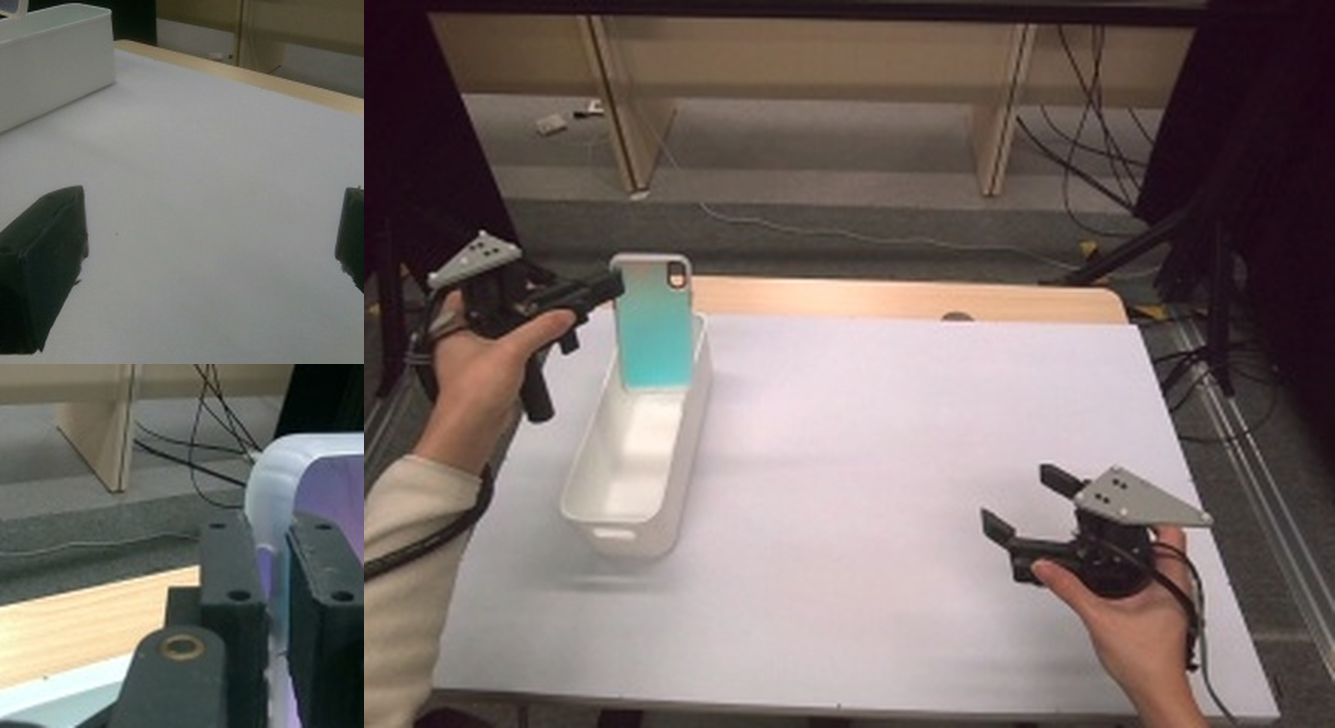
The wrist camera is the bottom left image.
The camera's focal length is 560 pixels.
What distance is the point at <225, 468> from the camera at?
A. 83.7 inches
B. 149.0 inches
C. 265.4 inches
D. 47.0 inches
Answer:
A
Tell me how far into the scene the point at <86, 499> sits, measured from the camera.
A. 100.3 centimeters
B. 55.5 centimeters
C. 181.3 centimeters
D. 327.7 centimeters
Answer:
C
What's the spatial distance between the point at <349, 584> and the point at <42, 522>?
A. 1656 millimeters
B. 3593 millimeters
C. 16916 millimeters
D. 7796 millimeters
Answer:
A
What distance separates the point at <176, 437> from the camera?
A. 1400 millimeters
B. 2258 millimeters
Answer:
B
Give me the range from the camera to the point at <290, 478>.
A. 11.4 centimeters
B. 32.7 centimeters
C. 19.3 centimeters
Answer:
A
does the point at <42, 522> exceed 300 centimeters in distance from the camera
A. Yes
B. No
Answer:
B
